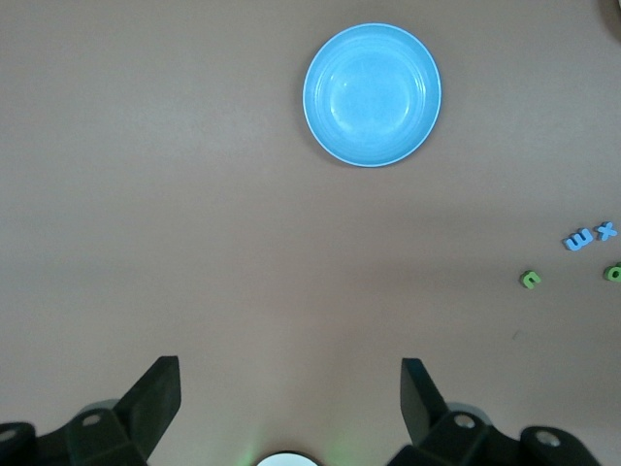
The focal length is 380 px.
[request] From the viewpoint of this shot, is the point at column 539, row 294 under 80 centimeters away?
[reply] Yes.
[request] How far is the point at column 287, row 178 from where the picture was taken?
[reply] About 59.9 centimeters.
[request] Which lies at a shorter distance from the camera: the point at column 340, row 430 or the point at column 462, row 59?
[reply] The point at column 462, row 59.
